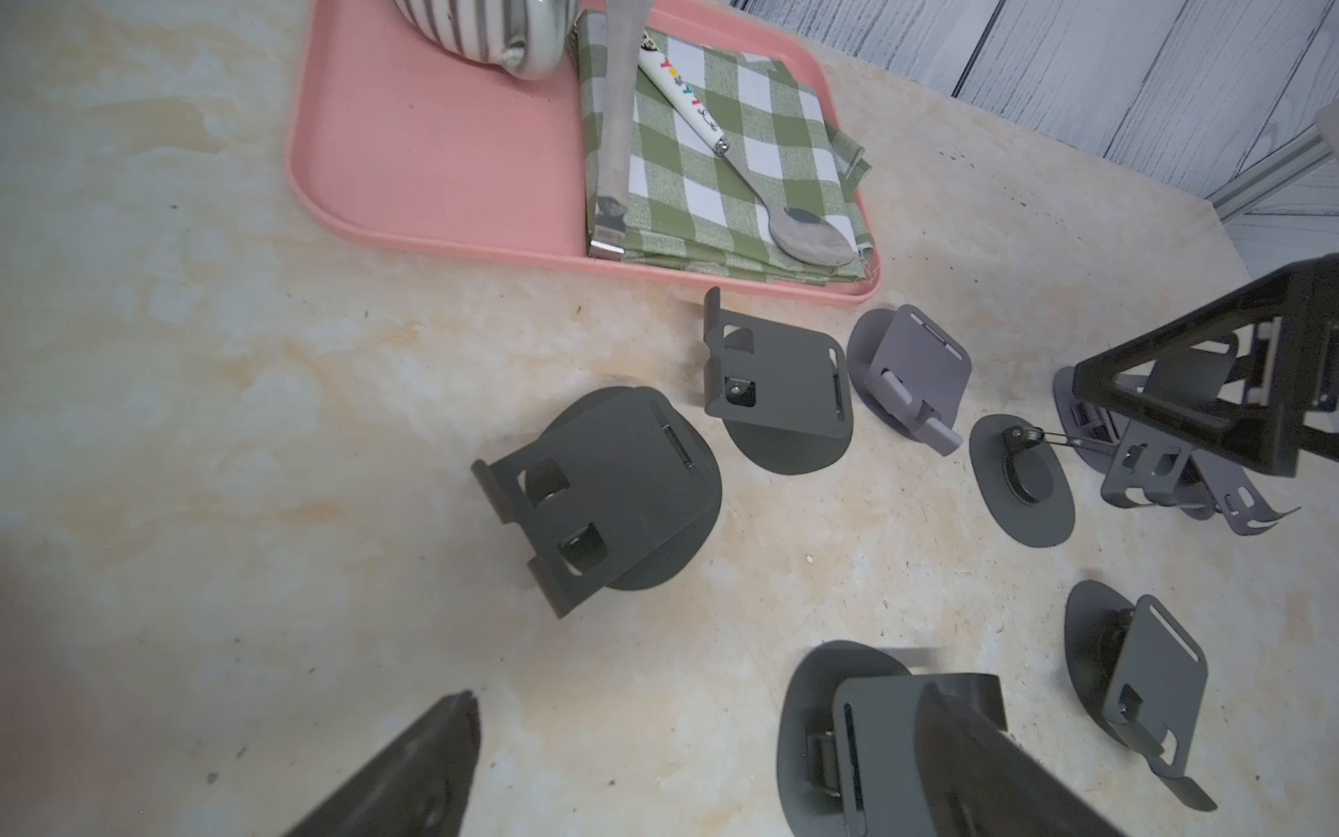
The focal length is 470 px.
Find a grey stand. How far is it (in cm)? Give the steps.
Pixel: (774, 373)
Edge pixels: (778, 323), (778, 473)
Span in pixels = 473 - 323 = 150 px
Actual span ~ 7.1 cm
Distance from the camera = focal length * actual span / span in pixels = 470 * 7.1 / 150 = 22.2 cm
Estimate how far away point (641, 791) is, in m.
0.166
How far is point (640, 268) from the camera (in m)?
0.229
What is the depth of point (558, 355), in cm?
21.1
